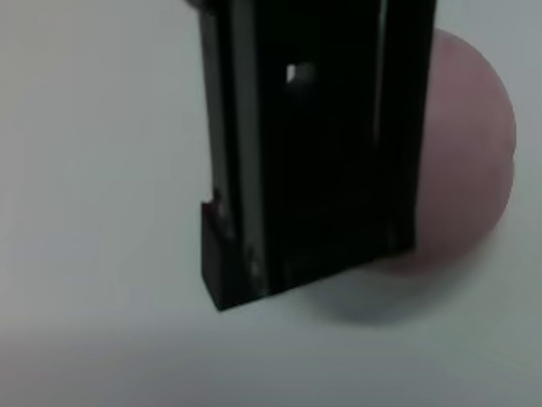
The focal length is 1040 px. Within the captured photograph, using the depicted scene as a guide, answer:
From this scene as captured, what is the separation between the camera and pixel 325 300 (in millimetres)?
331

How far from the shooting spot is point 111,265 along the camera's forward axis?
0.344m

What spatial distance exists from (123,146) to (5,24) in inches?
2.33

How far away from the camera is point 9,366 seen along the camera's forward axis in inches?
13.62

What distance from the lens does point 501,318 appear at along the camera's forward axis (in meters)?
0.321

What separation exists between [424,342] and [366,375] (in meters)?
0.021

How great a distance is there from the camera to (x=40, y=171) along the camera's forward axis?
352 mm

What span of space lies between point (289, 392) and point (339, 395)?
0.052 ft

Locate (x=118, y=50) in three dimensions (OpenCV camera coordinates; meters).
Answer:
(-0.051, -0.051, 0.353)

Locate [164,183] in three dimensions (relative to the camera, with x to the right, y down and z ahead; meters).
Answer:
(-0.035, -0.006, 0.345)

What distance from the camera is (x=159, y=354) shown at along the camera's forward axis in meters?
0.338

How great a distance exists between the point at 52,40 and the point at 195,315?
0.345 ft

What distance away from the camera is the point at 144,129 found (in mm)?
348

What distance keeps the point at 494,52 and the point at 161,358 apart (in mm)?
145

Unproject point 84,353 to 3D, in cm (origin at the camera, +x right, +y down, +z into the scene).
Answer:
(-6.0, 4.9, 34.2)

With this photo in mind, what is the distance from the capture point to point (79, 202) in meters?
0.349

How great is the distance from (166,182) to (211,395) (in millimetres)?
71

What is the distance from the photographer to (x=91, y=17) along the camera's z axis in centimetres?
35.6
